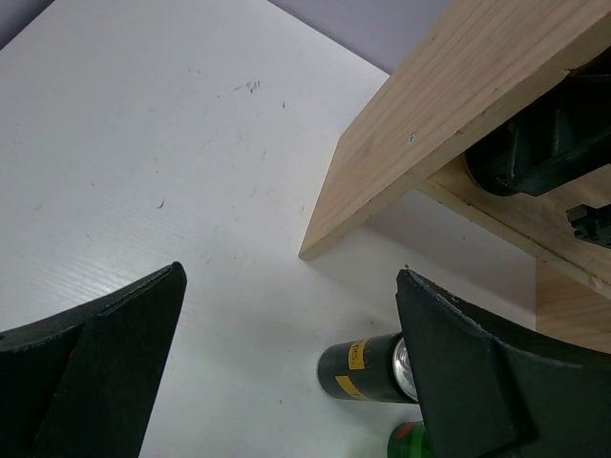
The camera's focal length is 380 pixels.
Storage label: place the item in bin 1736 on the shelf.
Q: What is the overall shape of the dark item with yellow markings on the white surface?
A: A cylinder
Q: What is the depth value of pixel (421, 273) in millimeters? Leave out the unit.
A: 506
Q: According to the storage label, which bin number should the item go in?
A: The item should go in bin 1736.
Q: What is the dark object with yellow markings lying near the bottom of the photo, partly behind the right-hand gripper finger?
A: A drink can
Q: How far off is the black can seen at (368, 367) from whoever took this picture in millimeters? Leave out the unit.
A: 310
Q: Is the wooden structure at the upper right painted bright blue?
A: No, it is a pale natural wood colour.
